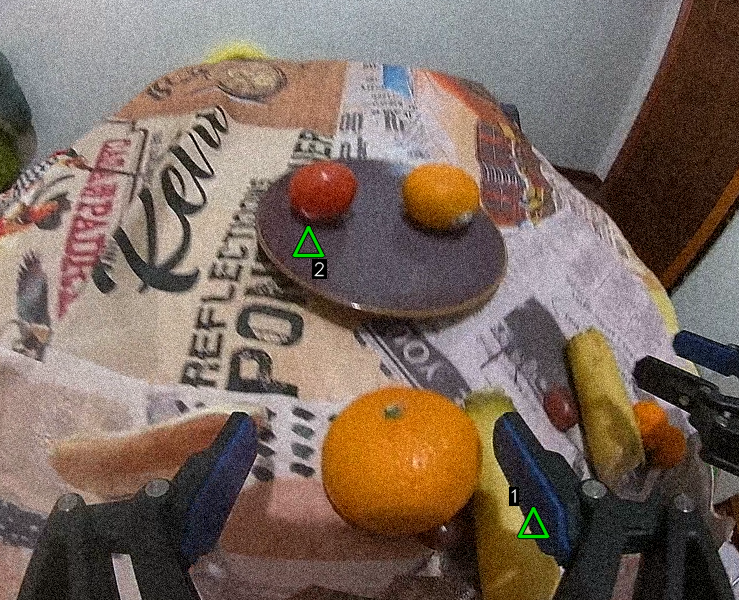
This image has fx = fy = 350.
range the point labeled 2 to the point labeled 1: 21.9cm.
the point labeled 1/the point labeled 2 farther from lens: The point labeled 2.
